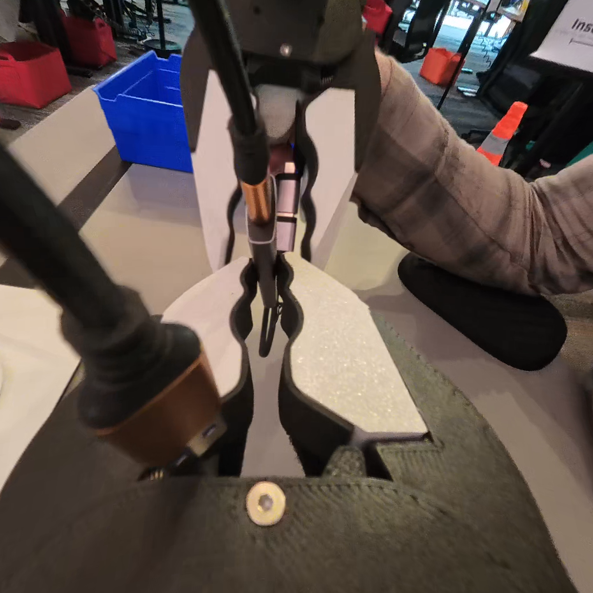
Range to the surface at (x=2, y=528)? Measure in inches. 2 inches.
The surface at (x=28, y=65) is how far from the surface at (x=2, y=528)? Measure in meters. 2.77 meters.
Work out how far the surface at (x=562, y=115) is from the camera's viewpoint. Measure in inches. 22 inches.
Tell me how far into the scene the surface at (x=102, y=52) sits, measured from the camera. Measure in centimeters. 249 centimeters.
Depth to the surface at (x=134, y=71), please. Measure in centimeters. 46 centimeters.
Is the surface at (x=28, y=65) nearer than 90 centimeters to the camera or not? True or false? False.
